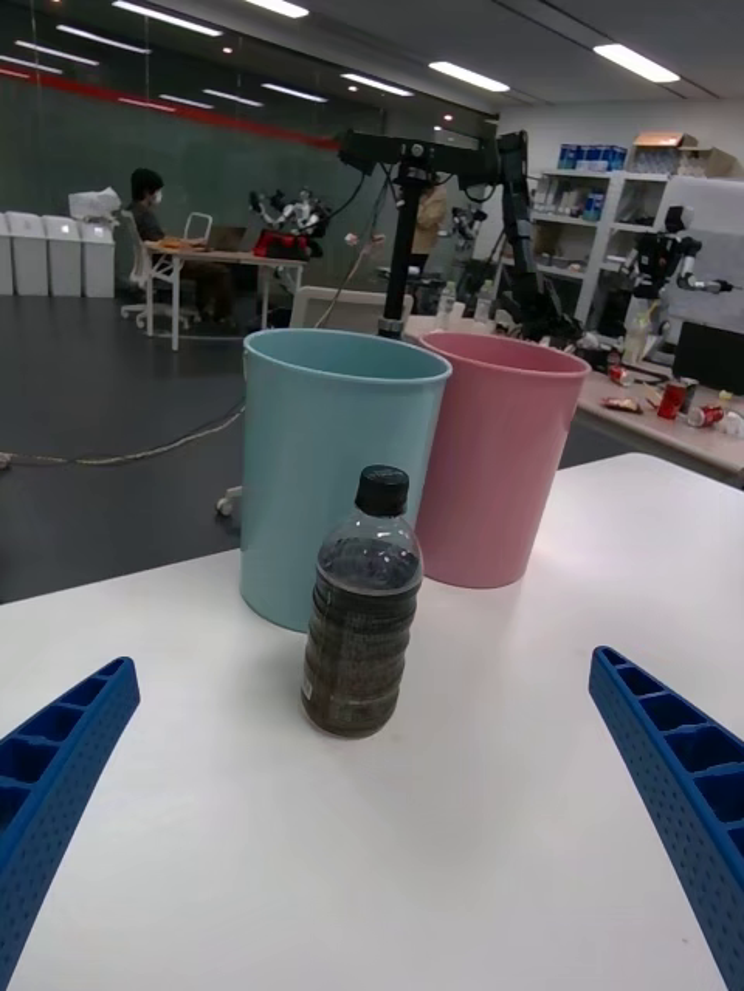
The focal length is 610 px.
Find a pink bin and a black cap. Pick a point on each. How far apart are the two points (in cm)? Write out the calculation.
Pink bin: at (499, 438), depth ≈ 53.5 cm
Black cap: at (378, 490), depth ≈ 35.7 cm
Gap across the image ≈ 11.9 cm
Depth gap = 53.5 − 35.7 = 17.8 cm
Straight-line distance = √(gap across the image² + depth gap²) = √(11.9² + 17.8²) = 21.4 cm
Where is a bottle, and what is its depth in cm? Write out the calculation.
Pixel: (368, 582)
Opposite edges: (313, 594), (414, 608)
Size in pixels = √((414 − 313)² + (608 − 594)²) = 102 px
Physical size ≈ 6.5 cm
Depth = focal length × physical size ÷ size in pixels = 610 × 6.5 ÷ 102 = 38.9 cm
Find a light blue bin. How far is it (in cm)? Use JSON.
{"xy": [310, 418], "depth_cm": 42.6}
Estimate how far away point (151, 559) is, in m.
2.080
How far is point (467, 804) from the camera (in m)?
0.371
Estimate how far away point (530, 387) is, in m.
0.514
